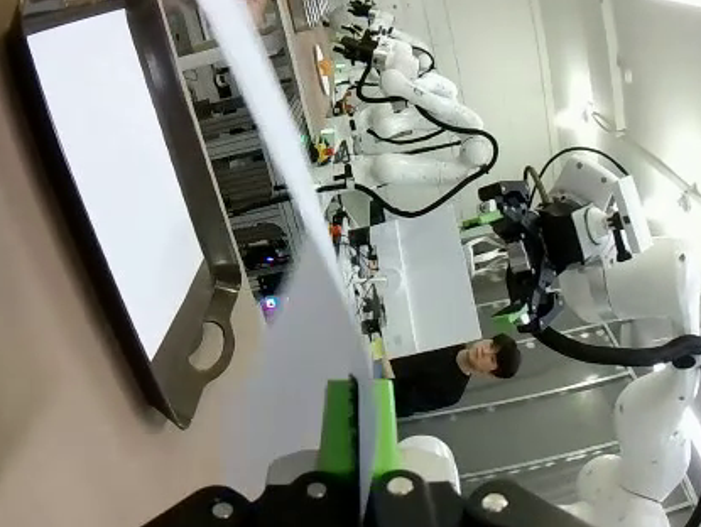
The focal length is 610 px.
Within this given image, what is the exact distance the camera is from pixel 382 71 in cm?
215.8

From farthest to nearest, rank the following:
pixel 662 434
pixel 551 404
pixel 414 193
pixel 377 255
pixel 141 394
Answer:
pixel 551 404 → pixel 377 255 → pixel 414 193 → pixel 662 434 → pixel 141 394

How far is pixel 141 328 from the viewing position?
0.516 m

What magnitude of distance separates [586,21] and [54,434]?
13.899 ft

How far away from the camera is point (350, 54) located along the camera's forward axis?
223.4 cm

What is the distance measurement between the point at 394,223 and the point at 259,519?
95.60 inches

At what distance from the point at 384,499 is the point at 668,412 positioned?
2.580ft

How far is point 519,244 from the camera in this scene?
23.00 inches

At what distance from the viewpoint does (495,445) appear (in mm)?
3975

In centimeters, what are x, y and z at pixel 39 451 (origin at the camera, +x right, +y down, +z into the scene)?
(-20.0, 12.6, 35.0)

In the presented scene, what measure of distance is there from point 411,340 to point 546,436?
2.070 metres

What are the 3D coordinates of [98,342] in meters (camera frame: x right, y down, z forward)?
(-0.198, 0.064, 0.454)

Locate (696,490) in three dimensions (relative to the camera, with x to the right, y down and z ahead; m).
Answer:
(2.138, 1.429, 3.180)

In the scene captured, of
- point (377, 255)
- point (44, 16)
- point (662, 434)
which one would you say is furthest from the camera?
point (377, 255)

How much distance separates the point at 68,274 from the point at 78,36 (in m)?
0.210

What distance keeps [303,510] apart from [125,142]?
50.8 centimetres

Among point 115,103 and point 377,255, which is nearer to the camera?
point 115,103

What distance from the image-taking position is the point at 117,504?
428 mm

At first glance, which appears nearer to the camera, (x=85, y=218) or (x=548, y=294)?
(x=85, y=218)

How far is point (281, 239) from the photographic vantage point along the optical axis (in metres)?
2.587

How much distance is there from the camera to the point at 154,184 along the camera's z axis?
0.595 meters

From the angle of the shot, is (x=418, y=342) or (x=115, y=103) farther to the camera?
(x=418, y=342)

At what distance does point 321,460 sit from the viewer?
0.373 ft
